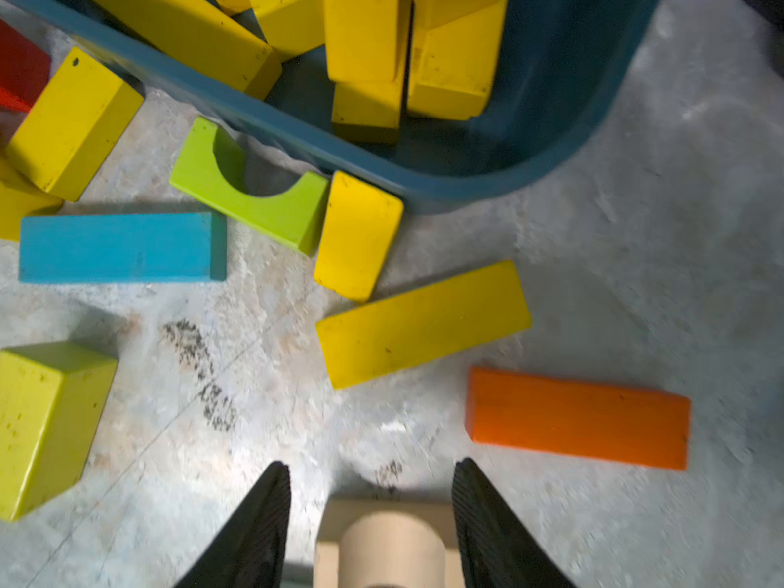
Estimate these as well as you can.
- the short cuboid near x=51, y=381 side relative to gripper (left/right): left
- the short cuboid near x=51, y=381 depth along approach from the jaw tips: 40 mm
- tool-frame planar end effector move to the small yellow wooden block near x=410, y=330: right 21 mm and up 9 mm
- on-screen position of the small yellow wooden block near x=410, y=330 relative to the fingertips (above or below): above
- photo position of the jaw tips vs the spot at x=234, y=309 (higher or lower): lower
